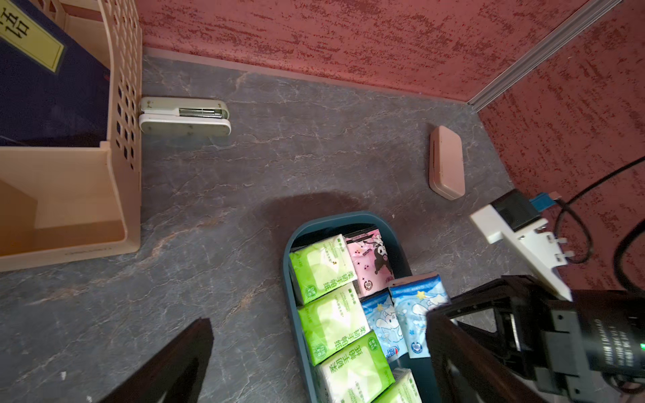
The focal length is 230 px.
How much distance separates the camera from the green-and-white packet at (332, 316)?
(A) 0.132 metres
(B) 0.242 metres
B
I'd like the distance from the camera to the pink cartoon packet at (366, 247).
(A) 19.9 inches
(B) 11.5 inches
B
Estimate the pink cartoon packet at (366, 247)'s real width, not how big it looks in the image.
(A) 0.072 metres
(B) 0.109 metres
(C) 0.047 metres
C
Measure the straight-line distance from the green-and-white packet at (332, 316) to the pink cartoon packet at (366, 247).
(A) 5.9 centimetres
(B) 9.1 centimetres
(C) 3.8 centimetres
B
